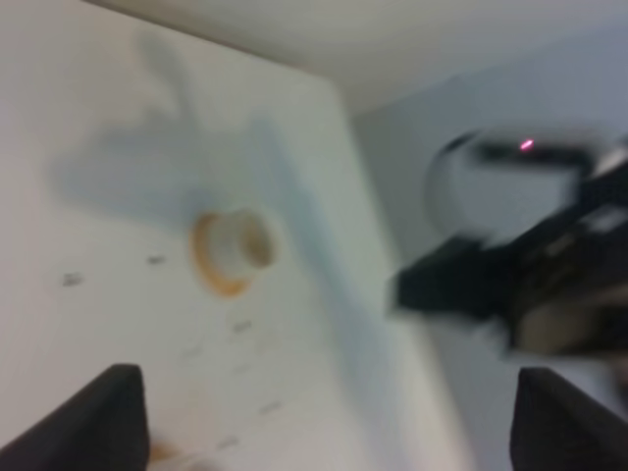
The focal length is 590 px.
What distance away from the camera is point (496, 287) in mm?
313

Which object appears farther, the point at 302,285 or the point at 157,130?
the point at 302,285

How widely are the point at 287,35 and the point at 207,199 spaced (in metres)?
0.285

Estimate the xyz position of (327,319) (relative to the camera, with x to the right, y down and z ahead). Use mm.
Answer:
(8, 84, 623)

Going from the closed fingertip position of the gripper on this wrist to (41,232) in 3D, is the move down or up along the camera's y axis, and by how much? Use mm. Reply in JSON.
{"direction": "up", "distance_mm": 34}

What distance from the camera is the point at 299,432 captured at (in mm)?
526

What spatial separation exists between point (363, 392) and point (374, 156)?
0.511 m

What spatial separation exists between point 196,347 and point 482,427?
0.650m

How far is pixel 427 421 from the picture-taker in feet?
2.630

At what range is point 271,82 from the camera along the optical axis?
0.642 m

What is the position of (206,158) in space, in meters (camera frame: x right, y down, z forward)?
(-0.095, -0.068, 0.504)

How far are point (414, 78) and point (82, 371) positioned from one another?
0.739m

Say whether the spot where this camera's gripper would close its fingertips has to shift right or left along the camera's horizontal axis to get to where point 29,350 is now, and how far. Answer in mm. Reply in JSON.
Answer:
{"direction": "left", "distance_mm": 158}

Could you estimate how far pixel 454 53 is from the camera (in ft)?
2.876

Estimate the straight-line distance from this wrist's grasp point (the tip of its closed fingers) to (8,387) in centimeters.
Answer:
24.8

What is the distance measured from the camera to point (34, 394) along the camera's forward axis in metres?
0.318

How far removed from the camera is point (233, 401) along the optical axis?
457 mm

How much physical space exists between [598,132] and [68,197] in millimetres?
789

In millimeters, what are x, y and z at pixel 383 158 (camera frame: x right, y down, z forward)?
(112, -143, 1048)

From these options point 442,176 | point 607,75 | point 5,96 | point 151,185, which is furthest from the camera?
point 442,176

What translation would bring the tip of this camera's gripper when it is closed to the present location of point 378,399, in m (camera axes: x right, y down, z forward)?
(0.064, 0.154, 0.561)

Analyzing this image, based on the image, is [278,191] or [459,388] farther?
[459,388]

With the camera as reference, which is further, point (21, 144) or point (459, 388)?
point (459, 388)

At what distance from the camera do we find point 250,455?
0.461 meters

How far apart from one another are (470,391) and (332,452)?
44.8 centimetres

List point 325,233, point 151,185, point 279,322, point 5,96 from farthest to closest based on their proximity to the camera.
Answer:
point 325,233 > point 279,322 > point 151,185 > point 5,96

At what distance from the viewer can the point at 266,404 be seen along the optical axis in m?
0.494
